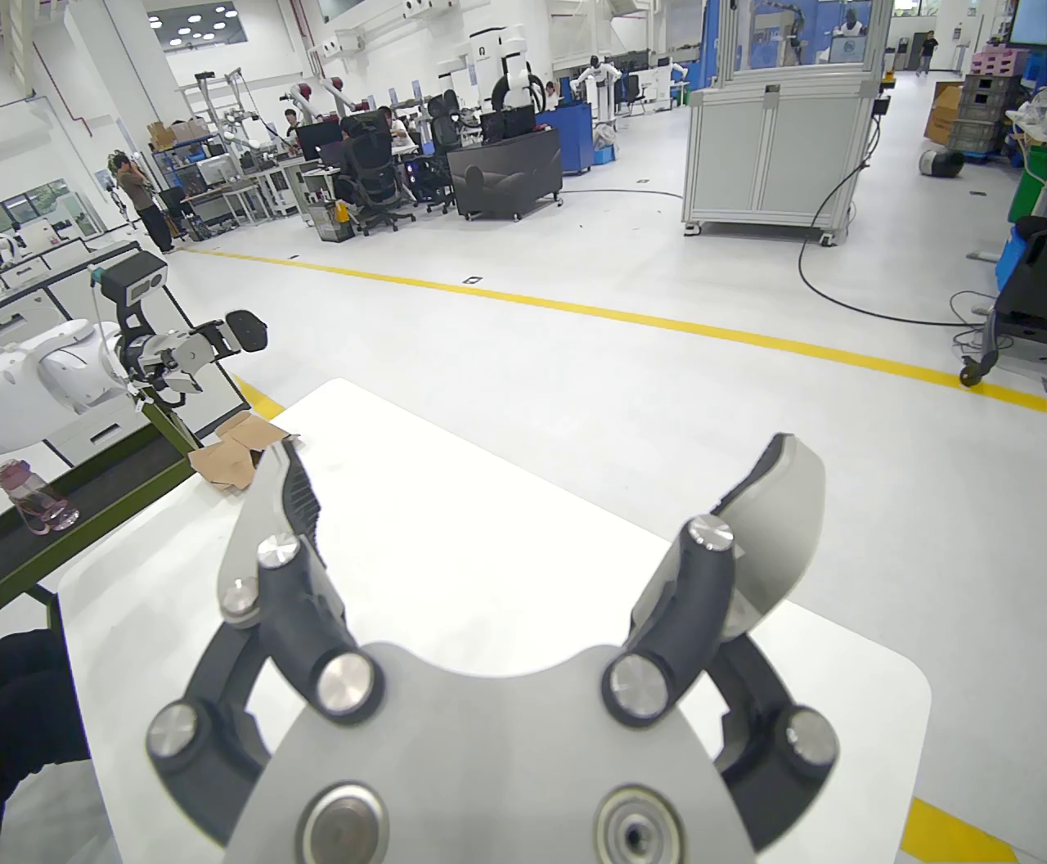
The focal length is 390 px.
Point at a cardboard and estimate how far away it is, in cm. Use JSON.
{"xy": [226, 463], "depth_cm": 62.0}
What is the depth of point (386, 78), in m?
5.726
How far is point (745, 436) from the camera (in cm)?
137.1
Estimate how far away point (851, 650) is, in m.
0.341
